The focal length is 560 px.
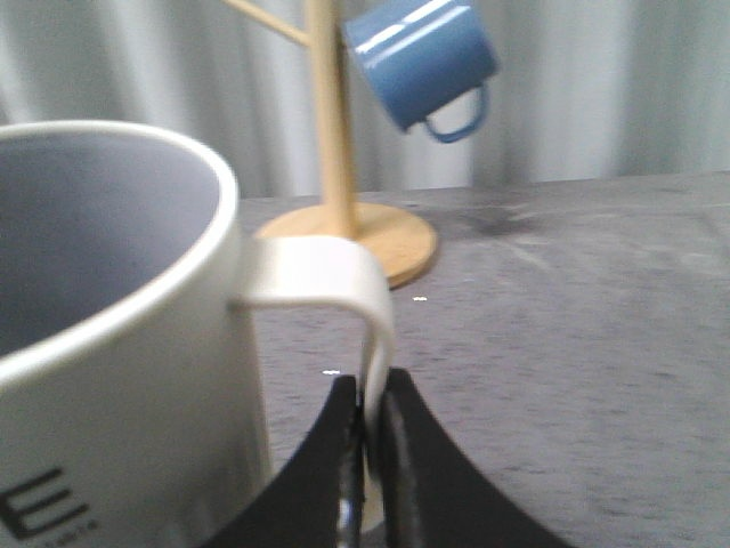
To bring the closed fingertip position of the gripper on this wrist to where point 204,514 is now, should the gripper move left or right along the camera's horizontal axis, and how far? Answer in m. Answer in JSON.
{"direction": "left", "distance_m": 0.029}

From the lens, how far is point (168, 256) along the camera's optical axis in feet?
0.378

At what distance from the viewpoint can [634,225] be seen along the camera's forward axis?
1.343 feet

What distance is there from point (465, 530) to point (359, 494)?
0.083 ft

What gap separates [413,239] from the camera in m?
0.388

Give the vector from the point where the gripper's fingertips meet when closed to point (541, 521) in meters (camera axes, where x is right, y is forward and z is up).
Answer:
(0.060, 0.083, -0.060)

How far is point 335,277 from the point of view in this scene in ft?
0.296

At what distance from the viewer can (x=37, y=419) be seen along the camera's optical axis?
0.061m

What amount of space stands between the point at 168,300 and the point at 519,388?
0.222 m

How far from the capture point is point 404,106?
0.317m

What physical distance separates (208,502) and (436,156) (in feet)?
1.561

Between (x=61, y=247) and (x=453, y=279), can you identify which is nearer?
(x=61, y=247)

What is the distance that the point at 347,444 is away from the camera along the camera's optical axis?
0.280 feet

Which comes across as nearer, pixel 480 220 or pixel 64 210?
pixel 64 210

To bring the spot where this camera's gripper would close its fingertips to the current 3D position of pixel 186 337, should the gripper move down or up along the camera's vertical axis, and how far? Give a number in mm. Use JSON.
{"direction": "up", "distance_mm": 22}

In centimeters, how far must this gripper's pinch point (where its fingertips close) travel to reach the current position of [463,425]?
13.8

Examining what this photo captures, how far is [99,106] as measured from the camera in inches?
20.31

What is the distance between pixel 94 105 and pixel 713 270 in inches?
20.11

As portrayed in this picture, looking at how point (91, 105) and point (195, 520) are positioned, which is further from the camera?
point (91, 105)

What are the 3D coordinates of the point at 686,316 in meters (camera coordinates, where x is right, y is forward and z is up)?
(0.174, 0.304, -0.030)

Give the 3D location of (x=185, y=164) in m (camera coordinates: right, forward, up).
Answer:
(-0.032, 0.102, 0.017)

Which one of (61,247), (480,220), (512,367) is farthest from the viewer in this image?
(480,220)

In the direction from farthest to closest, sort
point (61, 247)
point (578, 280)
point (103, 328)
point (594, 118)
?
1. point (594, 118)
2. point (578, 280)
3. point (61, 247)
4. point (103, 328)

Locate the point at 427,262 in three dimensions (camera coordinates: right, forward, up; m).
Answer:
(0.043, 0.371, -0.001)

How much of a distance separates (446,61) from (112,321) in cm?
27.5

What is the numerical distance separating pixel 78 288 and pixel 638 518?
193 mm

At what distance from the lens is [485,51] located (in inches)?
11.88
